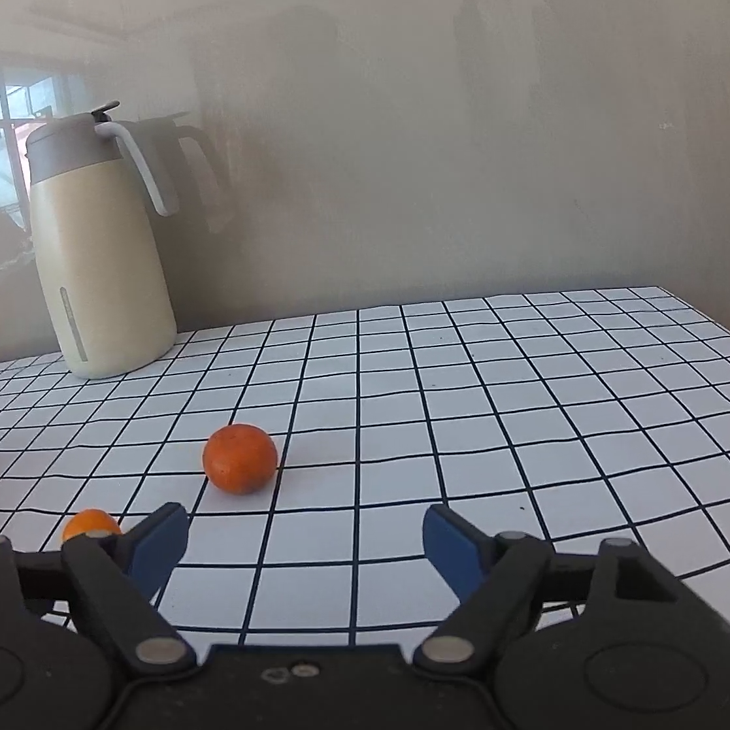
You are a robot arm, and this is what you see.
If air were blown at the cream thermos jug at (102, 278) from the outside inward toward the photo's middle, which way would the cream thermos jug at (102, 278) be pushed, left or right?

right

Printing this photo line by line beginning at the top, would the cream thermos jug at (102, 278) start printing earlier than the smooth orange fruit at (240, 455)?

yes

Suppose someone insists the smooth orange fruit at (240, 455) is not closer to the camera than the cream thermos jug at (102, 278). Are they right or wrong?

wrong

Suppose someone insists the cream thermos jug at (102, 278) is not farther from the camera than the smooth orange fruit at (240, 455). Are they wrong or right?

wrong

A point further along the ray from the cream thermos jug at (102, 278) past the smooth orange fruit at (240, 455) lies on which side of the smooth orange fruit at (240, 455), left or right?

right

